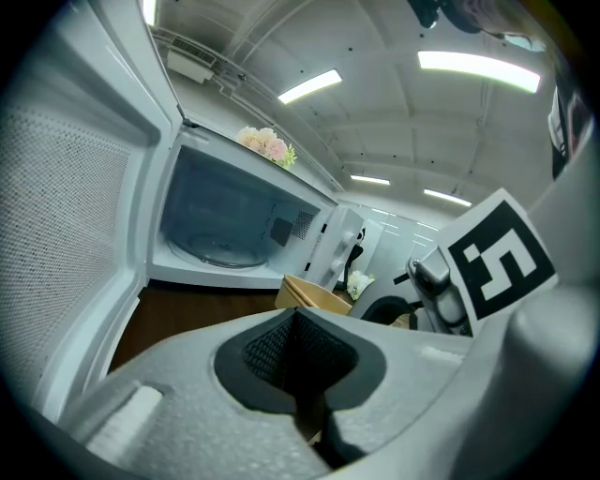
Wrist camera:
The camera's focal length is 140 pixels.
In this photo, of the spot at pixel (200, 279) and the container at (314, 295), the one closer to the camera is the spot at pixel (200, 279).
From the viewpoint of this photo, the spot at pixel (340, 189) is 4.87 metres away.
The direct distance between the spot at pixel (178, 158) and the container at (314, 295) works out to 0.32 metres.
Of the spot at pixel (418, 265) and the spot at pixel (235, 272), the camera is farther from the spot at pixel (235, 272).
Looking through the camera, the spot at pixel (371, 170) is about 4.03 metres away.
